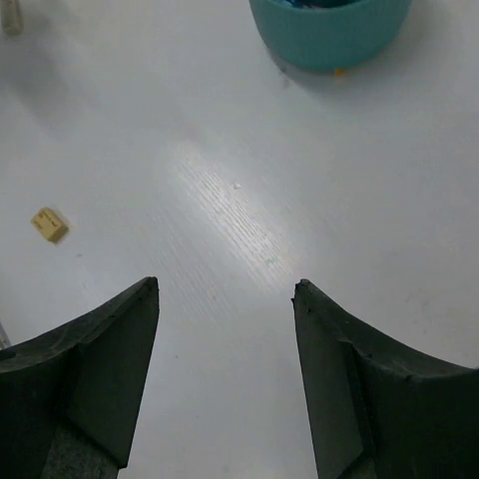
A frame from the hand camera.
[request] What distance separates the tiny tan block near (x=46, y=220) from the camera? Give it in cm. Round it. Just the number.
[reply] 40
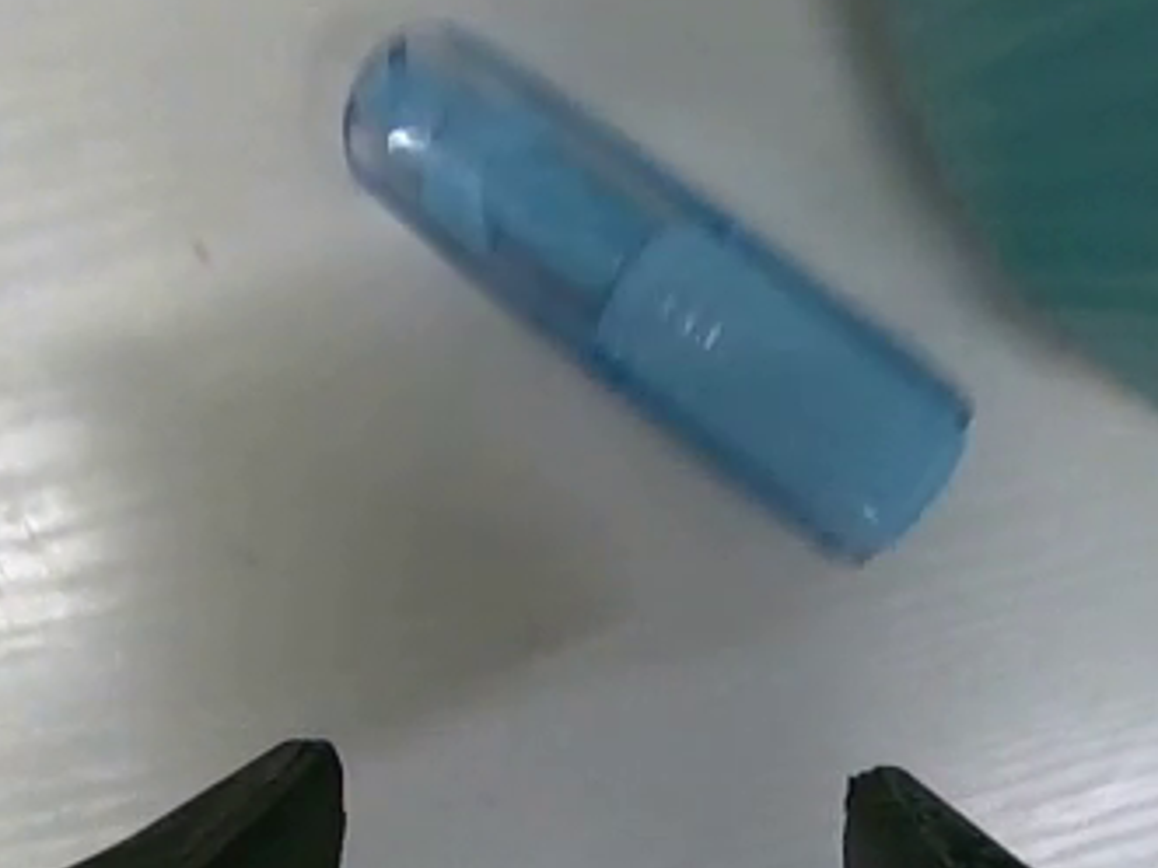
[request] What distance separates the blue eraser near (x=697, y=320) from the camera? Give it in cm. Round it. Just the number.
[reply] 16
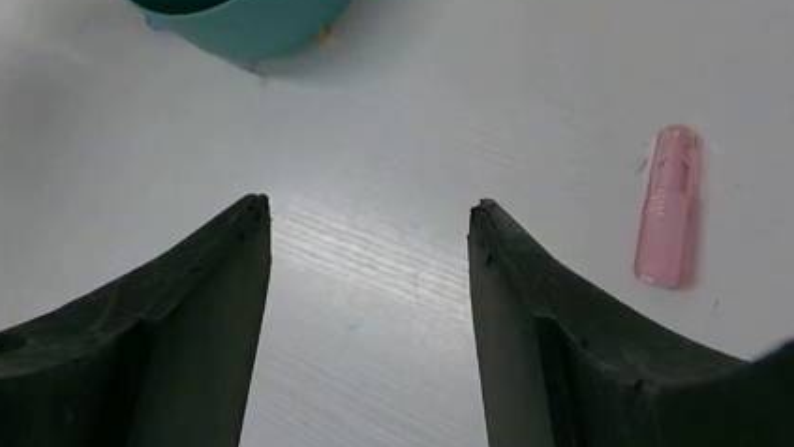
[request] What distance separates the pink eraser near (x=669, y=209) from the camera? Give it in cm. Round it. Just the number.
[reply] 38
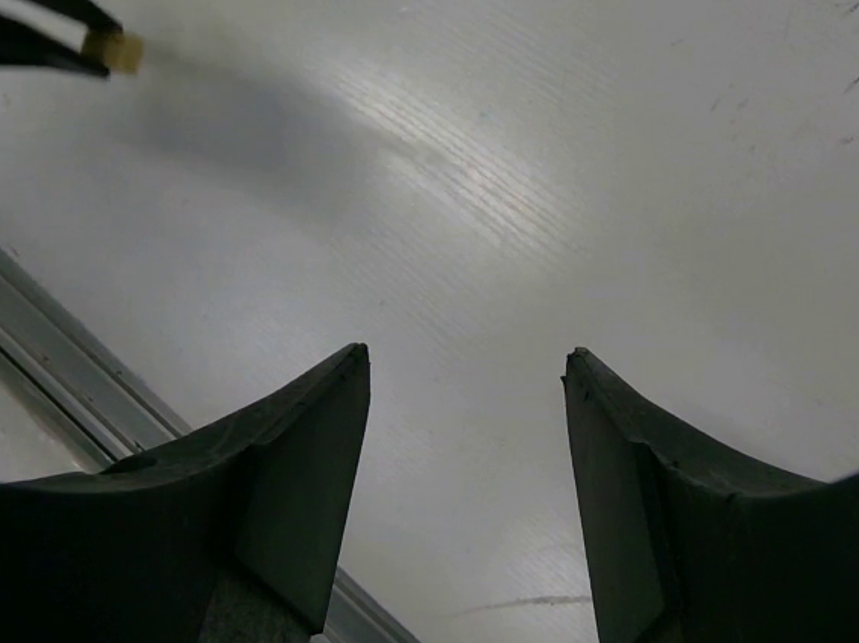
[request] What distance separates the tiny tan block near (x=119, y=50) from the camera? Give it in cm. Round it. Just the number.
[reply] 33
